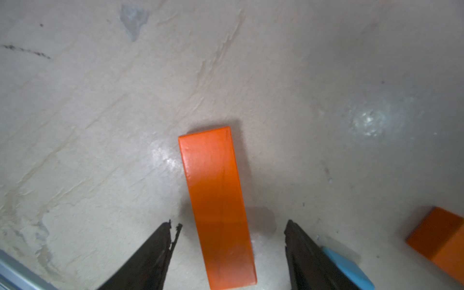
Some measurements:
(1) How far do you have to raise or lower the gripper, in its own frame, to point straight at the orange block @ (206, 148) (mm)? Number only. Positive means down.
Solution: -48
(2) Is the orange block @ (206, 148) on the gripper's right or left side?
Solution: left
